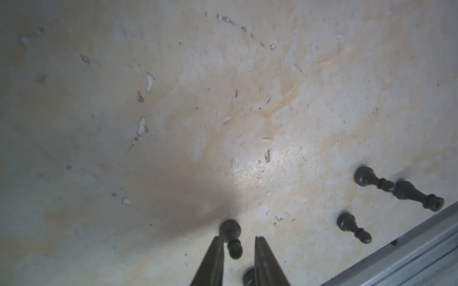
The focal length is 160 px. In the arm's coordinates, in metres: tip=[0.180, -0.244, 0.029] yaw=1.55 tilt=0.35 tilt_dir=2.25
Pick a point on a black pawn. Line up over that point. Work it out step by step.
Black pawn: pixel (230, 230)
Going straight down, the gripper lands at: (227, 222)
Offset right in the picture ≈ 0.002 m
Offset up in the picture ≈ -0.004 m
Picture right, in the arm's axes = (cos(yaw), sin(yaw)) = (cos(1.55), sin(1.55)) = (0.021, 1.000)
Picture up, in the arm's axes = (-sin(yaw), cos(yaw)) = (-1.000, 0.021)
Move = offset right × picture right + offset up × picture up = 0.002 × (0.021, 1.000) + (-0.004) × (-1.000, 0.021) = (0.004, 0.002) m
Target = tip + move = (0.180, -0.244) + (0.004, 0.002) = (0.184, -0.242) m
Length of the move = √(0.004² + 0.002²) = 0.004 m
Lined up before the move (within 0.02 m)? 0.004 < 0.02, so yes
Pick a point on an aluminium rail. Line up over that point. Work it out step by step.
Aluminium rail: pixel (408, 260)
Going straight down, the gripper lands at: (227, 222)
Offset right in the picture ≈ 0.213 m
Offset up in the picture ≈ -0.090 m
Picture right, in the arm's axes = (cos(yaw), sin(yaw)) = (cos(1.55), sin(1.55)) = (0.021, 1.000)
Picture up, in the arm's axes = (-sin(yaw), cos(yaw)) = (-1.000, 0.021)
Move = offset right × picture right + offset up × picture up = 0.213 × (0.021, 1.000) + (-0.090) × (-1.000, 0.021) = (0.094, 0.211) m
Target = tip + move = (0.180, -0.244) + (0.094, 0.211) = (0.274, -0.033) m
Length of the move = √(0.094² + 0.211²) = 0.231 m
Lined up before the move (within 0.02 m)? 0.231 ≥ 0.02, so no
